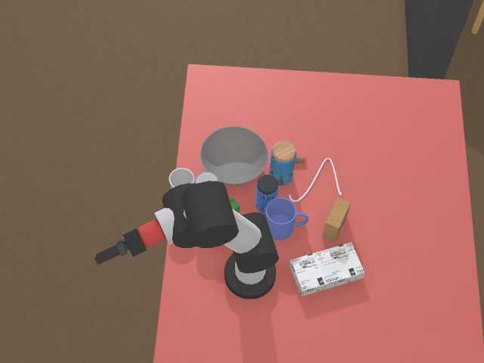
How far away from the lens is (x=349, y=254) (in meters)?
2.200

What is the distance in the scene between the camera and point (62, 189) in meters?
3.185

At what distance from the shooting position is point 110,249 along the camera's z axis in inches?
75.82

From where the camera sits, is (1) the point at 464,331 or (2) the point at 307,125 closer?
(1) the point at 464,331

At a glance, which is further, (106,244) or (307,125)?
(106,244)

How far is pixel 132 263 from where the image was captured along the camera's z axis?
9.952ft

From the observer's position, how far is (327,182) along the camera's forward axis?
2.354 metres

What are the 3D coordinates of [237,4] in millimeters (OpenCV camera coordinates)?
(-19, -785, 3681)

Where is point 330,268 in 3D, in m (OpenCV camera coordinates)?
(0.234, 0.230, 2.178)

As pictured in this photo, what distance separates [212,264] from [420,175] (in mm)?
655

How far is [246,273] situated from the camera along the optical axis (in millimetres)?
2097

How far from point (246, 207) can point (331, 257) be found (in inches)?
11.16

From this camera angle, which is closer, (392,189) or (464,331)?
(464,331)

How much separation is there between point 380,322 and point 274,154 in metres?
0.522

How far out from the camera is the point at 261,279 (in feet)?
7.072

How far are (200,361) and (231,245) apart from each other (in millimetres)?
353

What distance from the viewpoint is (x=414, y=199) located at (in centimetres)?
233.3
